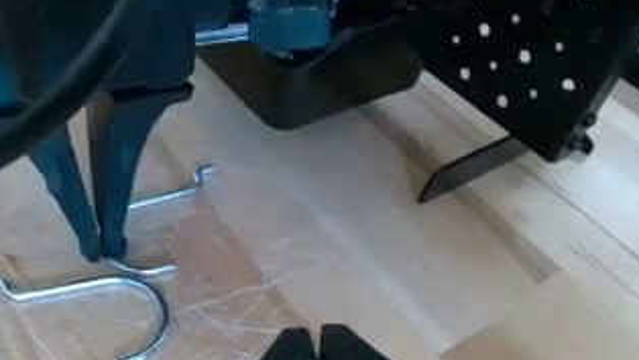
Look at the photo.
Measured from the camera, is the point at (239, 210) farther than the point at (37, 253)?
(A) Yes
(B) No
(A)
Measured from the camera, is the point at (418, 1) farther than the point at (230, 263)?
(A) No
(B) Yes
(B)
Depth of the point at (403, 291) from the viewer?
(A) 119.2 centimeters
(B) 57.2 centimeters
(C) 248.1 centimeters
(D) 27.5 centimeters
(D)
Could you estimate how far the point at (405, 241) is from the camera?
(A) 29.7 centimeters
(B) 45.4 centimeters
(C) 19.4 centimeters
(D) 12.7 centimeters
(A)
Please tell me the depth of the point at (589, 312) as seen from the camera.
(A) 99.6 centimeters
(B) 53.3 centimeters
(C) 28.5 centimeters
(C)
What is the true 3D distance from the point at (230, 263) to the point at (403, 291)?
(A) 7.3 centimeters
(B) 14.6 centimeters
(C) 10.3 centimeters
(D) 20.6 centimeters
(A)
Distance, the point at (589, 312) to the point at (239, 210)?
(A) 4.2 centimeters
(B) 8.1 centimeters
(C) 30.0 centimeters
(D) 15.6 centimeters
(D)
